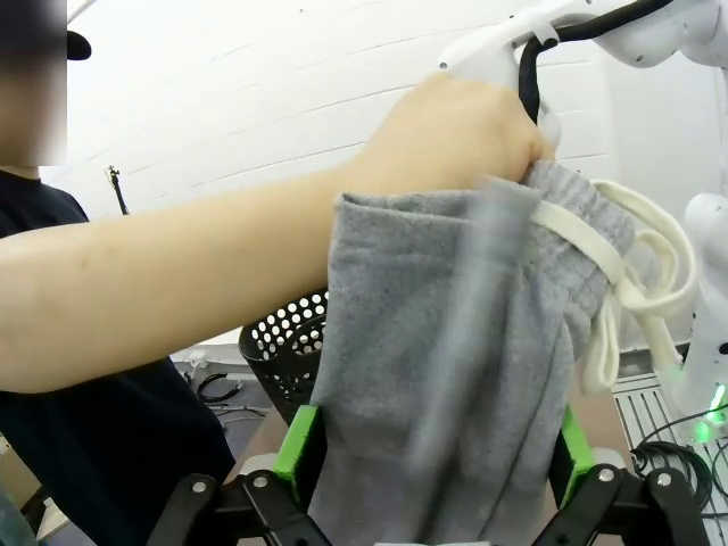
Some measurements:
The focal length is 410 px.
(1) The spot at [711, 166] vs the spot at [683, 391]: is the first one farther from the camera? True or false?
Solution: True.
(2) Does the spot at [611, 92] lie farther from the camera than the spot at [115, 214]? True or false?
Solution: False.
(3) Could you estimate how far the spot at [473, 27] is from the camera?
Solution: That's 137 centimetres.
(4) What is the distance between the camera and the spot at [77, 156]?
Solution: I'd say 199 centimetres.
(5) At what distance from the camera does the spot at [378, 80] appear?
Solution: Roughly 153 centimetres.
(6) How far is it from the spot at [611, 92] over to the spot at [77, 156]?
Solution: They're about 279 centimetres apart.
